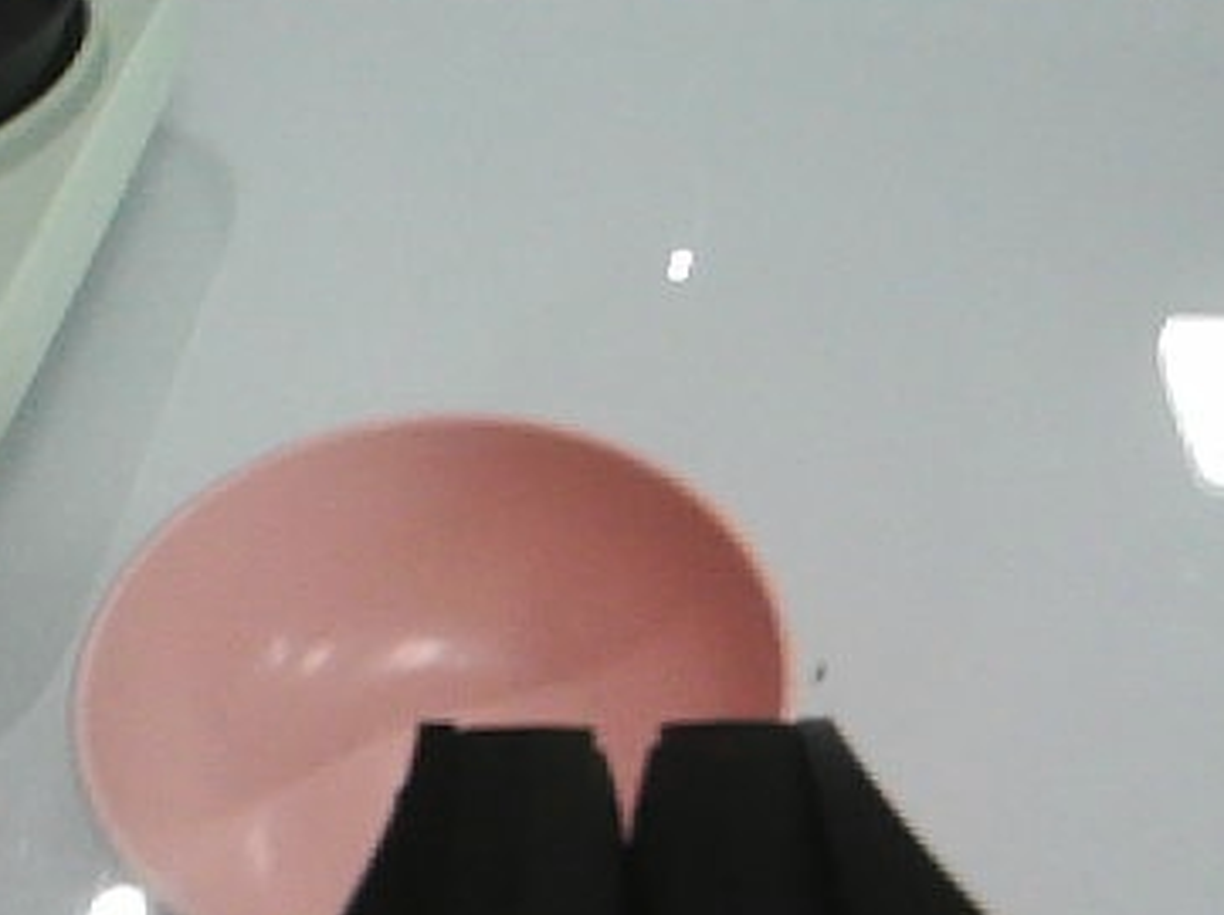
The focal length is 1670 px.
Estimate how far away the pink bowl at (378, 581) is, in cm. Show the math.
Real span: about 14.2 cm
Edge pixels: (93, 805), (707, 508)
Span in pixels = sqrt((707 - 93)^2 + (805 - 508)^2) = 682 px
Depth = focal length * real span / span in pixels = 1670 * 14.2 / 682 = 34.8 cm
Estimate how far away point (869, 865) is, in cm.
9.2
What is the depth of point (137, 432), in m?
0.458
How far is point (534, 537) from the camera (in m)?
0.390
